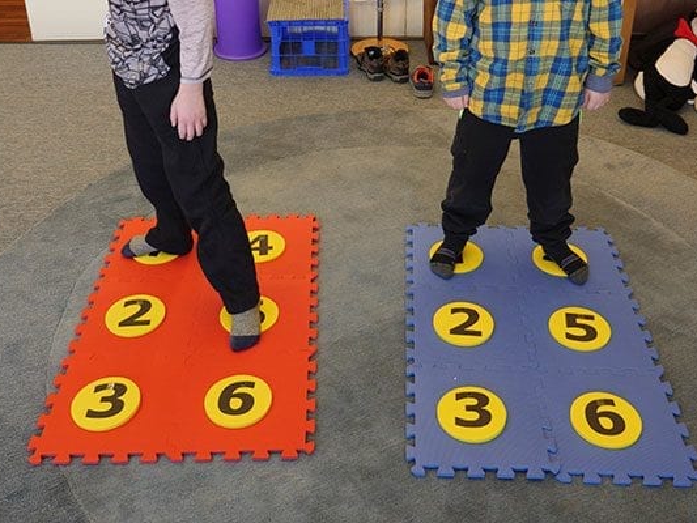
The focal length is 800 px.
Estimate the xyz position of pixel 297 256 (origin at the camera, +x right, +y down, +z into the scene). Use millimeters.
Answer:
(-125, -11, 1949)

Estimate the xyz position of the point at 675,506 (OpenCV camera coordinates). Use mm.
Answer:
(576, 432, 1396)

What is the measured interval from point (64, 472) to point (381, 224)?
98 cm

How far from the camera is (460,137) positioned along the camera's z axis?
1692mm

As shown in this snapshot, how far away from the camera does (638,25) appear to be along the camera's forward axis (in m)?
2.83

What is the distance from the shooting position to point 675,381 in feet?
5.35

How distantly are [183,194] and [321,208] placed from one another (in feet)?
2.22

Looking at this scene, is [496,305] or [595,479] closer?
[595,479]

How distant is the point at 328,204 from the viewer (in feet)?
6.98

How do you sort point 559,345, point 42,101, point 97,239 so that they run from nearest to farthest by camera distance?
point 559,345
point 97,239
point 42,101

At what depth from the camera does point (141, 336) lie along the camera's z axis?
1.74 m

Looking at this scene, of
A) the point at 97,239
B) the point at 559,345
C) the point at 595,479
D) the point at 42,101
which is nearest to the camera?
the point at 595,479

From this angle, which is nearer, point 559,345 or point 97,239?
point 559,345

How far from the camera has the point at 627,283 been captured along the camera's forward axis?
186cm

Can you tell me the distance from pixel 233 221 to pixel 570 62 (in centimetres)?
72

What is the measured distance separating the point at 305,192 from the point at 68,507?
1.05 m

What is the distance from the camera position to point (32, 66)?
9.25 ft

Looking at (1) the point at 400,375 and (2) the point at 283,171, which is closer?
(1) the point at 400,375

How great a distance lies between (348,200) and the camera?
2139 mm

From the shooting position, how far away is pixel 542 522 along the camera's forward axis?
4.52ft

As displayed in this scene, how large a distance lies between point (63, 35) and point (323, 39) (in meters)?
1.00

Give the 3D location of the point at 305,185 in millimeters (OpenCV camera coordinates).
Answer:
(-119, -212, 2204)

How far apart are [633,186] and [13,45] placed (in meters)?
2.25
